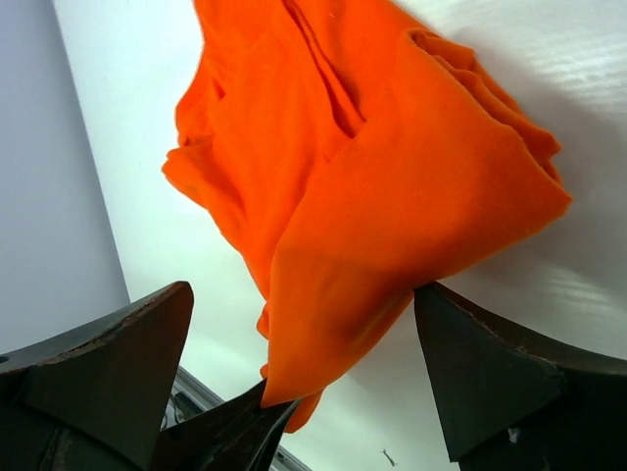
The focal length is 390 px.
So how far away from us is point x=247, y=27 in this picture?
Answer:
24.4 cm
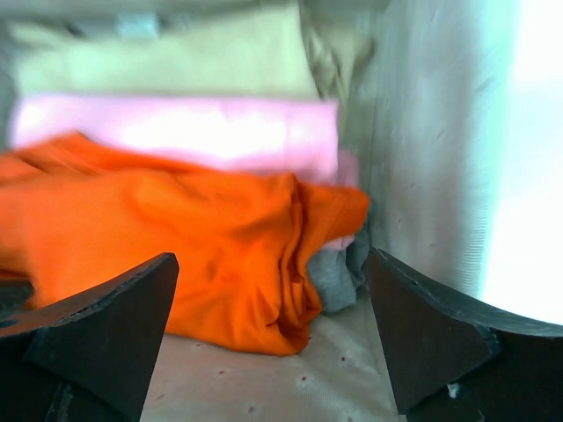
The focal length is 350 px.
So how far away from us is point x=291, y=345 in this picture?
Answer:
21.1 cm
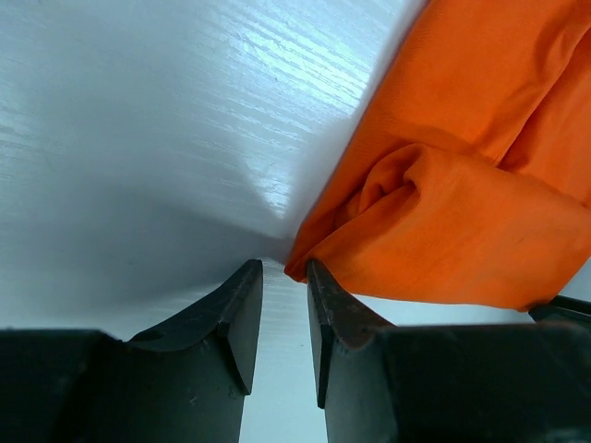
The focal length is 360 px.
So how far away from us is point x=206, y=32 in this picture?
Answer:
10.1 cm
